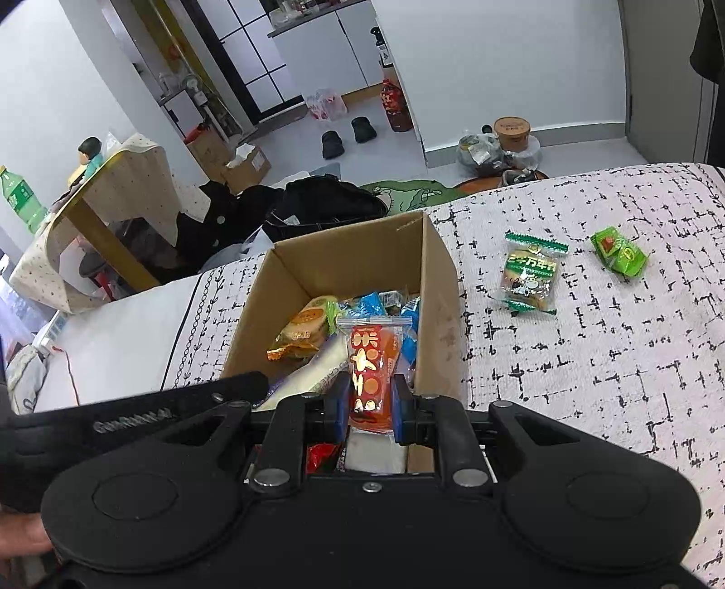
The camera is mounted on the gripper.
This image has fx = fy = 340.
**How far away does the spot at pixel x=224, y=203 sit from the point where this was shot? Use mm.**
The camera is 1319 millimetres from the spot at pixel x=224, y=203.

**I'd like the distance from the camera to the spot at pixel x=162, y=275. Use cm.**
Estimated at 130.2 centimetres.

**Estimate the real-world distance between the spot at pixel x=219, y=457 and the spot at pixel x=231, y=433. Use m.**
Just about 0.011 metres.

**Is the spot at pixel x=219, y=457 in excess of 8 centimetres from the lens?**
No.

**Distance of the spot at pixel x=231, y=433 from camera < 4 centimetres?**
No.

